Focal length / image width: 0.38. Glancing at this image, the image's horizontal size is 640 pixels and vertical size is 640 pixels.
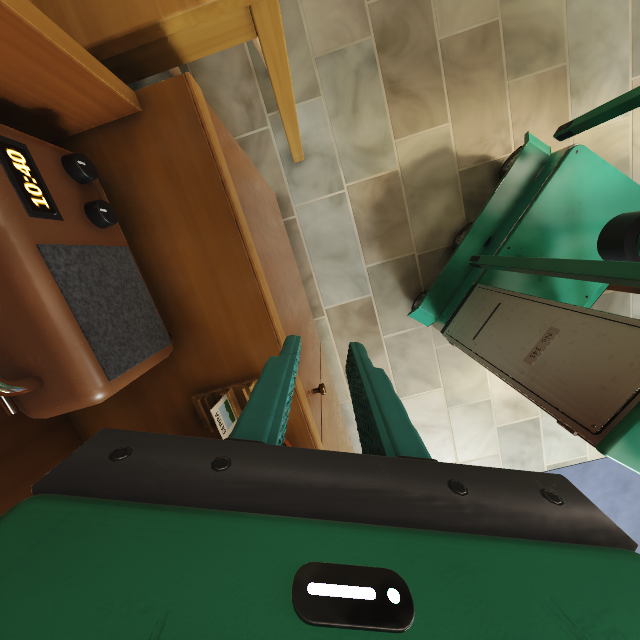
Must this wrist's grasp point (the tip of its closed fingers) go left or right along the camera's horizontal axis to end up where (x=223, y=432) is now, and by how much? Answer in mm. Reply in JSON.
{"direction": "left", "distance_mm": 133}

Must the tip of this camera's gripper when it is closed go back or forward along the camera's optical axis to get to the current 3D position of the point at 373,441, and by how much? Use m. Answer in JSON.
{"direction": "back", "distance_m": 0.102}

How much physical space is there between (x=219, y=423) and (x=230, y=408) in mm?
31

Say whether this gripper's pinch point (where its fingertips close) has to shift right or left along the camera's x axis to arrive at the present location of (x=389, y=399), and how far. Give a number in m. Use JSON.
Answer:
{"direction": "right", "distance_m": 0.030}

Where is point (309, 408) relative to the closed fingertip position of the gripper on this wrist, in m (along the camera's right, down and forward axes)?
(-0.020, 0.122, 0.241)

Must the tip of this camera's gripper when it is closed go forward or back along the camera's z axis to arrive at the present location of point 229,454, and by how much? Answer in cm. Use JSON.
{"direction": "back", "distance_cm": 13.8}

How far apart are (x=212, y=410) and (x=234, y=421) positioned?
0.051m

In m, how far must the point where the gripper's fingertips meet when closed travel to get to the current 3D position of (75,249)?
0.258

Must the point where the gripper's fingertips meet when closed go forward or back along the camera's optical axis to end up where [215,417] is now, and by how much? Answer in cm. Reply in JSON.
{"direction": "forward", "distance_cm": 14.8}

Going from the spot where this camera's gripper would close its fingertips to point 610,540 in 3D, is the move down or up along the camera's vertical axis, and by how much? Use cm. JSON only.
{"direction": "down", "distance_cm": 2.2}

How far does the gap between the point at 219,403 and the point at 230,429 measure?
42 millimetres

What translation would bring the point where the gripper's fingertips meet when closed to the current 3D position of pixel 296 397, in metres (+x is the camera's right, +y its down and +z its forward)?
(-0.039, 0.093, 0.205)

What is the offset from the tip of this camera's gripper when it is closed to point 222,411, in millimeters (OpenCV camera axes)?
(-137, 101, 164)

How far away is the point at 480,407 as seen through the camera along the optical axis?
1.230 m

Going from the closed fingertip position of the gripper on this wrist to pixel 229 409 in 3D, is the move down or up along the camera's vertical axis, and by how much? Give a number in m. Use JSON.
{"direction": "down", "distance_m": 0.103}

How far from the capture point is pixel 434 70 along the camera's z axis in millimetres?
910

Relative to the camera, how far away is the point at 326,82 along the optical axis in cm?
91.7

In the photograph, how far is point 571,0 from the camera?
2.837 ft

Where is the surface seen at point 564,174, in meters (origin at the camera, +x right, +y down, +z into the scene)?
(0.719, -0.428, 0.789)

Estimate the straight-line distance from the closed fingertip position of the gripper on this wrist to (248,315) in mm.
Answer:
204
